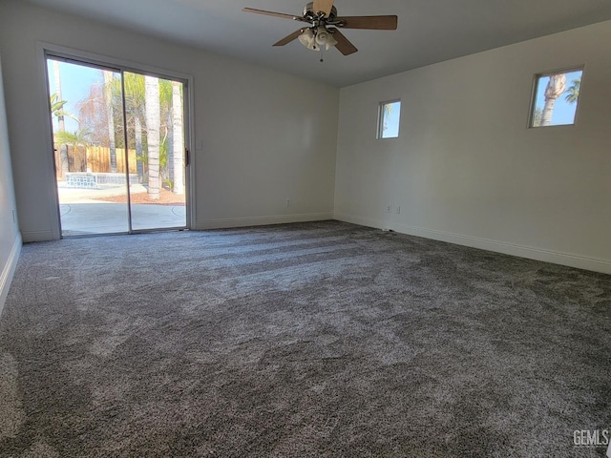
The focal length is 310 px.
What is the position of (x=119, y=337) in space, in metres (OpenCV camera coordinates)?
(-1.09, 0.64, 1.81)

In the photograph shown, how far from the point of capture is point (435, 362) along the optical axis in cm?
169

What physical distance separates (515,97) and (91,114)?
555 cm

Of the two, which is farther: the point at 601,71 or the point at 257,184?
the point at 257,184

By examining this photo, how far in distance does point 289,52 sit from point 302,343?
167 inches

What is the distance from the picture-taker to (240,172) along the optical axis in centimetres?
536

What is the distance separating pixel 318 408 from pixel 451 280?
2251 millimetres

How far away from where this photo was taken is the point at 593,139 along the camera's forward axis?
3.43 m

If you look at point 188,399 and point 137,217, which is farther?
point 137,217

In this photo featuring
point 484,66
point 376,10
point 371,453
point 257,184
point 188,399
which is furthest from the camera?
point 257,184

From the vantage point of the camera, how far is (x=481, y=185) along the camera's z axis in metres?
4.39

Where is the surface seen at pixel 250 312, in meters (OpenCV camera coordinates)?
(-0.39, 0.60, 2.21)

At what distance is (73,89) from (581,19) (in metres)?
5.94

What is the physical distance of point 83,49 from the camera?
3.83 m

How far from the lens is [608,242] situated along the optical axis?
3404 mm

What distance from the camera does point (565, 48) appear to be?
11.6 feet

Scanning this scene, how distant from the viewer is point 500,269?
348 centimetres

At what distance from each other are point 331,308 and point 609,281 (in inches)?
119

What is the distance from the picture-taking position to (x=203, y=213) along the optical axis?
5.06 metres

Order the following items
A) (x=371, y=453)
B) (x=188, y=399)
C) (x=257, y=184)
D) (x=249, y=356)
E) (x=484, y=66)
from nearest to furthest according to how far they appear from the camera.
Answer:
(x=371, y=453)
(x=188, y=399)
(x=249, y=356)
(x=484, y=66)
(x=257, y=184)

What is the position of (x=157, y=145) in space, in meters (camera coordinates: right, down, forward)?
(-2.27, -1.28, 4.73)

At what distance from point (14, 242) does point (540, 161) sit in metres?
5.99

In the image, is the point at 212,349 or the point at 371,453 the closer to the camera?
the point at 371,453
